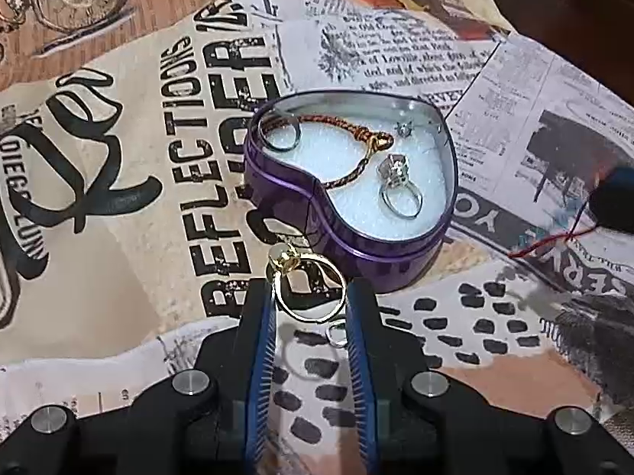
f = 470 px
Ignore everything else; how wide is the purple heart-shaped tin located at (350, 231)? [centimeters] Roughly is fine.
Approximately 9 cm.
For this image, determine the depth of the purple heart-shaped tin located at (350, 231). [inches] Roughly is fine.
Approximately 7 in.
